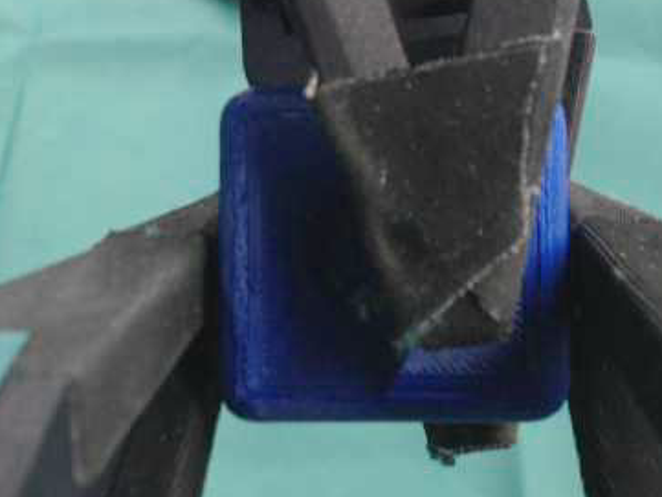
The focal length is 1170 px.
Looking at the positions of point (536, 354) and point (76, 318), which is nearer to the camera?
point (76, 318)

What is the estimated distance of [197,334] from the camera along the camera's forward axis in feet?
0.437

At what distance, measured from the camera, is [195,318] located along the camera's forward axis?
12.8cm

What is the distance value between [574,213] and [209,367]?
5.0cm

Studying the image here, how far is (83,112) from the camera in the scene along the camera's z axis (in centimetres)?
58.7

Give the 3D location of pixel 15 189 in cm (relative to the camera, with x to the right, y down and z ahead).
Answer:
(-14.9, -2.8, 55.7)

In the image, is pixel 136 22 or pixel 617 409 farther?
pixel 136 22

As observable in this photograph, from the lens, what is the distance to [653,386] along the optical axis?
108 millimetres

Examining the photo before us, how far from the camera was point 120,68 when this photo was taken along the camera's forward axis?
605 mm

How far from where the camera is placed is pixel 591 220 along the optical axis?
0.469 feet

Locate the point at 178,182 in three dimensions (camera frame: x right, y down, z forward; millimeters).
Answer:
(-73, -32, 563)

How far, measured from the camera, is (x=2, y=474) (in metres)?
0.082

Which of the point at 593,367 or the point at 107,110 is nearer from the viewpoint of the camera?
the point at 593,367

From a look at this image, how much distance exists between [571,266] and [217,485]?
1.168ft

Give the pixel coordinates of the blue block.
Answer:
[294, 292]

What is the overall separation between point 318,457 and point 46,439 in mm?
399

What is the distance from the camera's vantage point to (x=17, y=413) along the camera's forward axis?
9.0 centimetres

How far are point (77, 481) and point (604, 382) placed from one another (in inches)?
2.60
